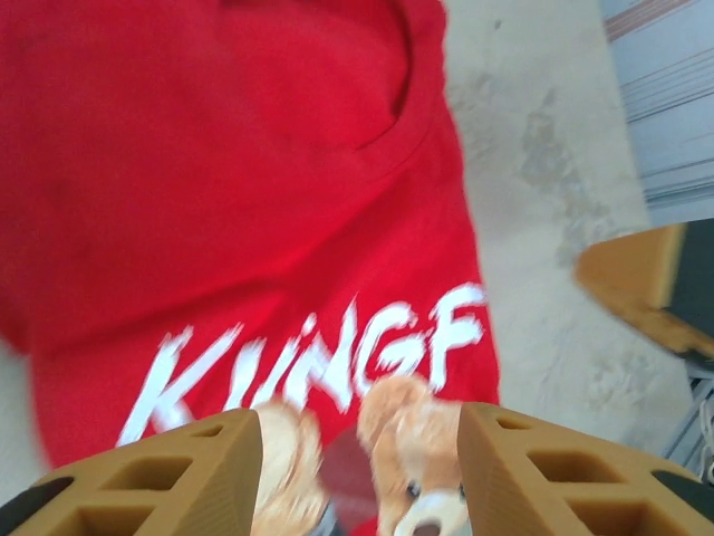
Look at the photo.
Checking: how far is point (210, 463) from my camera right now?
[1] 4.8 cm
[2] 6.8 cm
[2] 6.8 cm
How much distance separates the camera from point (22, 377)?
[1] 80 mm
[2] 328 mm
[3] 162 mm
[3] 162 mm
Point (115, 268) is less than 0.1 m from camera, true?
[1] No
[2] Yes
[1] No
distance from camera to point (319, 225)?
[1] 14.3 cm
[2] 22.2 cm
[2] 22.2 cm
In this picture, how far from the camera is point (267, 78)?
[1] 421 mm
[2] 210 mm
[2] 210 mm
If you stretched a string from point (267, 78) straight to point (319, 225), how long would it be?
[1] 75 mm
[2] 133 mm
[1] 75 mm
